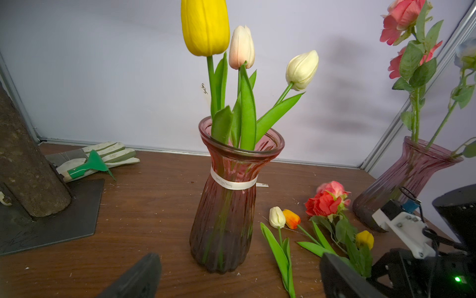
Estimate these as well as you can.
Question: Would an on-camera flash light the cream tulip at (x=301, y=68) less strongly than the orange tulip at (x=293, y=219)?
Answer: no

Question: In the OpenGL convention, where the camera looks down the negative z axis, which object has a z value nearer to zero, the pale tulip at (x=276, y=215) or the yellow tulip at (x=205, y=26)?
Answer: the yellow tulip

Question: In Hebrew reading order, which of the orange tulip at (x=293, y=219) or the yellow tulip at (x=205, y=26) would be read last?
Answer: the yellow tulip

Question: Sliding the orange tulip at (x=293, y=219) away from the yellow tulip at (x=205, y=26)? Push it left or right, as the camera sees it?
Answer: right

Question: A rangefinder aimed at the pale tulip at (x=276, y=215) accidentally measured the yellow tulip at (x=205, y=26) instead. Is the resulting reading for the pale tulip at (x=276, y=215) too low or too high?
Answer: too low

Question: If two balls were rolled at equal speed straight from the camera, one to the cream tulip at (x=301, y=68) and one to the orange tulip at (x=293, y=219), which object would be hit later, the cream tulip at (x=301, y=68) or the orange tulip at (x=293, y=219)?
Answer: the orange tulip

